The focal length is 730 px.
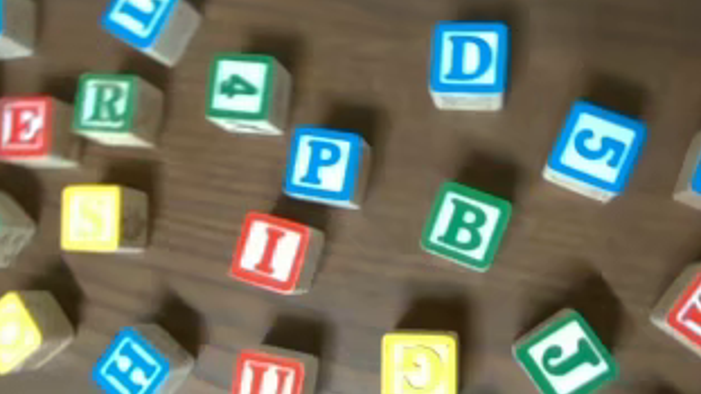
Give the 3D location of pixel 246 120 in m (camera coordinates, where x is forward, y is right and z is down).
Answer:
(0.328, -0.047, -0.034)

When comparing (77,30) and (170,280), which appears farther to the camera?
(77,30)

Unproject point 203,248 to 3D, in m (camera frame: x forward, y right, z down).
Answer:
(0.356, -0.072, 0.026)

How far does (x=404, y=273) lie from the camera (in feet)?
1.104

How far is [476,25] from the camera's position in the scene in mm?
313

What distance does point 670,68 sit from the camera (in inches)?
12.85

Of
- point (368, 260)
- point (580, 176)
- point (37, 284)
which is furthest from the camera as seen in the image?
point (37, 284)

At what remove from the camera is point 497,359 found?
0.325m

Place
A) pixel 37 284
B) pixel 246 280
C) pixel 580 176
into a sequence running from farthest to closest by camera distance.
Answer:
pixel 37 284
pixel 246 280
pixel 580 176

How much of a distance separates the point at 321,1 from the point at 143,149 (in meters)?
0.116

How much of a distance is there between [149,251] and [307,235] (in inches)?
3.71

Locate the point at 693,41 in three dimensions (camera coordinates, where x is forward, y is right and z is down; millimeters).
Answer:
(326, 146, -66)

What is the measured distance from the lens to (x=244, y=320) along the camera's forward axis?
0.348 metres

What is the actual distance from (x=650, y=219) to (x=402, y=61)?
5.13 inches

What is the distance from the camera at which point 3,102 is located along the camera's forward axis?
35.4cm

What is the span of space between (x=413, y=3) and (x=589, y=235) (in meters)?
0.133

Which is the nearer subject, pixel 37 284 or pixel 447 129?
pixel 447 129

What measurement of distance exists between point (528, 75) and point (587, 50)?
1.06 inches

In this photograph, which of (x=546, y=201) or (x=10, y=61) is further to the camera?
(x=10, y=61)

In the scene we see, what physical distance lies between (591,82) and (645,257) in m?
0.080

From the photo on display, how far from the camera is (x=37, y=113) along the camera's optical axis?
34.9 cm

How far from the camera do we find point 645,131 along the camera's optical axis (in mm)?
325

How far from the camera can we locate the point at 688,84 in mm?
324
